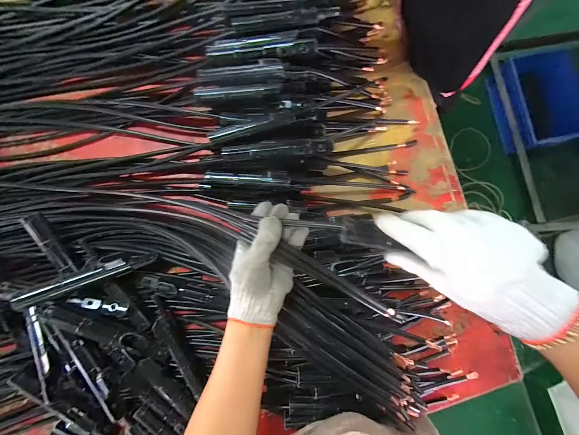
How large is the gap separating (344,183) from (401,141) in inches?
6.23

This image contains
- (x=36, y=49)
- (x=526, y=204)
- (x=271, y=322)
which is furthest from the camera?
(x=526, y=204)

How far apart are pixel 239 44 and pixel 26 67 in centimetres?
45.8

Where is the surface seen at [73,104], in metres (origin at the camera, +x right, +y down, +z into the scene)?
(-0.425, -0.221, 0.494)

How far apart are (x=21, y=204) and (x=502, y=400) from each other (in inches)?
83.94

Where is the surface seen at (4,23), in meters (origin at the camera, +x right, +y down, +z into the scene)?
(-0.581, -0.395, 0.512)

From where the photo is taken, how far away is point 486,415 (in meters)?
1.35

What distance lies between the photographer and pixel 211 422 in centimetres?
26.8

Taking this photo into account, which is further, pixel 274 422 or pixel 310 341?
pixel 274 422

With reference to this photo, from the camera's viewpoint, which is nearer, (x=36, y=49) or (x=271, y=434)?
(x=271, y=434)

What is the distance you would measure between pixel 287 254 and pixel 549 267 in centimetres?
190.4

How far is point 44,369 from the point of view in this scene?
41.2 cm

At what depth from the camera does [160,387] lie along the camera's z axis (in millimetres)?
420

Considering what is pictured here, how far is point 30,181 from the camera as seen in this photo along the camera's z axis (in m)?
0.47

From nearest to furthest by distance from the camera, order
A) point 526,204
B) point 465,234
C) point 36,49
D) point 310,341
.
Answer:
1. point 465,234
2. point 310,341
3. point 36,49
4. point 526,204

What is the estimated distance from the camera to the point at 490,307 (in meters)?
0.22

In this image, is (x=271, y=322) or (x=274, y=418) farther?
(x=274, y=418)

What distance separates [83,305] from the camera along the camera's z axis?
0.41 meters

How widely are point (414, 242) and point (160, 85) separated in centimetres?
54.7

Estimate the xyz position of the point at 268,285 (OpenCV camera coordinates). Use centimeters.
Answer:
(-2.7, 8.5, 31.6)

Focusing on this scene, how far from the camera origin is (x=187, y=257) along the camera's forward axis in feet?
1.49

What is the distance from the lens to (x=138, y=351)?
0.42 meters

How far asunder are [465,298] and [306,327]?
22.3 centimetres
